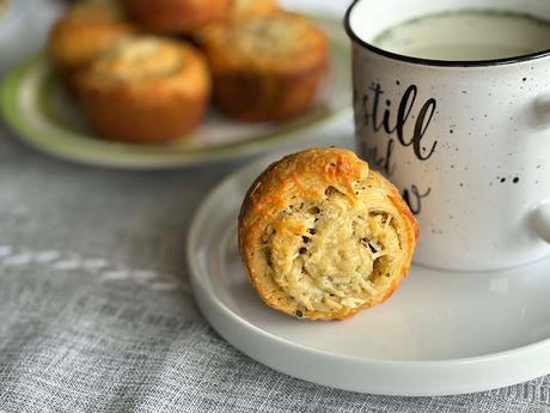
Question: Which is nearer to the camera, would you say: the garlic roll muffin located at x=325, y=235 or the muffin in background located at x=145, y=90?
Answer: The garlic roll muffin.

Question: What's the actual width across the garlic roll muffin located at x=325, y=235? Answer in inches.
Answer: About 2.5 inches.

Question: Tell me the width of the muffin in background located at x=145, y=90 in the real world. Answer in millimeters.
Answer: About 70 millimeters.

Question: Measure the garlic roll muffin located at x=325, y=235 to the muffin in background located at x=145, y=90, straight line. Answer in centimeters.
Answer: About 22.7 centimeters.

